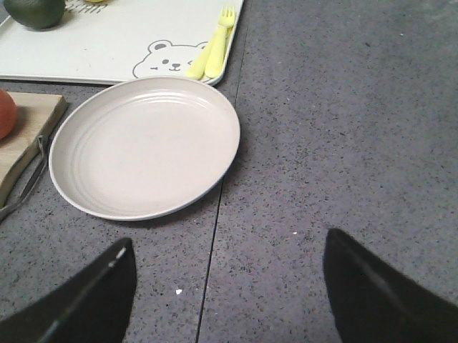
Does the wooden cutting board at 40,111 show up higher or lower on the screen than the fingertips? higher
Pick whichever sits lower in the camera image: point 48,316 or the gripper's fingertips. point 48,316
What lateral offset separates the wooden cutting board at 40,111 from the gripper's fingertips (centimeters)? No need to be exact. left by 23 cm
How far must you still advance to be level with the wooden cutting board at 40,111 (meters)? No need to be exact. 0.32 m
